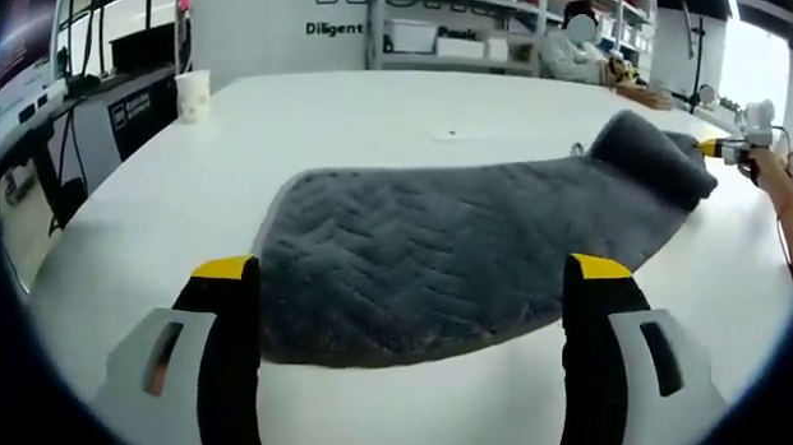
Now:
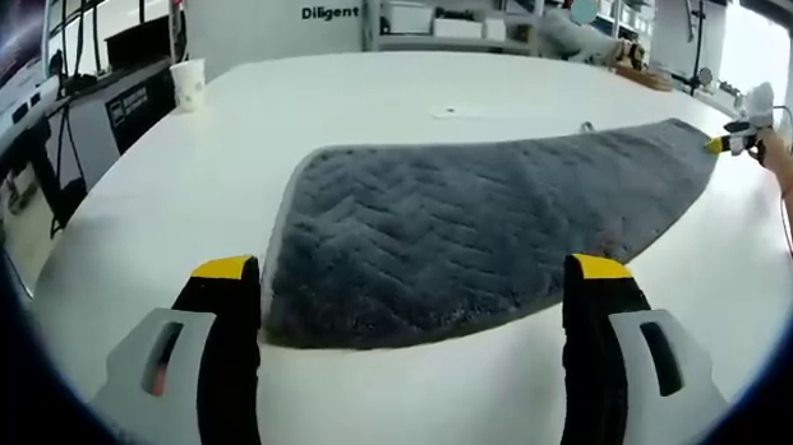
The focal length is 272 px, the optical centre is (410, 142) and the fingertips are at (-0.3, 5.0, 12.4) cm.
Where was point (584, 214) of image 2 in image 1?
[568, 240]
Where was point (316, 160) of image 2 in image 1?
[300, 181]
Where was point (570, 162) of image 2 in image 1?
[556, 185]
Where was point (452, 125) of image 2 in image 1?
[439, 148]
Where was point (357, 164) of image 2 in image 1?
[340, 187]
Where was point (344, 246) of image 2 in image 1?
[321, 264]
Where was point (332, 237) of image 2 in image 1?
[311, 255]
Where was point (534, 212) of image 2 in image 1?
[515, 237]
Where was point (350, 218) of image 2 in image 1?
[329, 242]
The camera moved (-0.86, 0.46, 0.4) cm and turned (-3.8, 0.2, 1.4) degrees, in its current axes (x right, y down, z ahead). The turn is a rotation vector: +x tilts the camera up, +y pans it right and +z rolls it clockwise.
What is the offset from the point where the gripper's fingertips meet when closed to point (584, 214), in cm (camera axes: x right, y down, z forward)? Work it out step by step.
Same point in image 1: (568, 240)
Lens distortion: too large to triangulate
Estimated depth ≈ 16.5 cm
Right of the camera ≈ 12.8 cm
Down from the camera ≈ 5.3 cm
From the fingertips = (right, down, depth) − fingertips = (12.8, 5.3, 16.5) − (-0.3, 5.0, 12.4) = (13.1, 0.3, 4.1) cm
Is that point where the fingertips would close? no
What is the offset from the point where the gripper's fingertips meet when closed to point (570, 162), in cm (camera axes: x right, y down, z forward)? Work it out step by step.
Same point in image 1: (556, 185)
Lens distortion: too large to triangulate
Estimated depth ≈ 23.3 cm
Right of the camera ≈ 15.7 cm
Down from the camera ≈ 2.0 cm
From the fingertips = (right, down, depth) − fingertips = (15.7, 2.0, 23.3) − (-0.3, 5.0, 12.4) = (16.0, -3.0, 10.9) cm
Is that point where the fingertips would close? no
